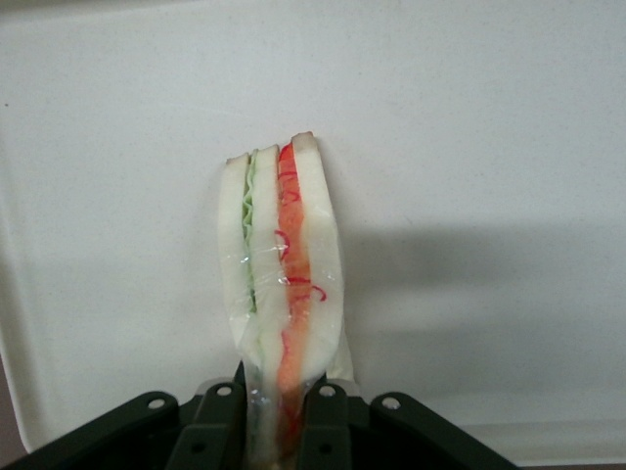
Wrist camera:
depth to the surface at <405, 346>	21.1 centimetres
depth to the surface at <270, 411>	13.0 centimetres
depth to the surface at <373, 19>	18.5 centimetres
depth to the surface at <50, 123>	20.0 centimetres
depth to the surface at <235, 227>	16.8 centimetres
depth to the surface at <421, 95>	18.9 centimetres
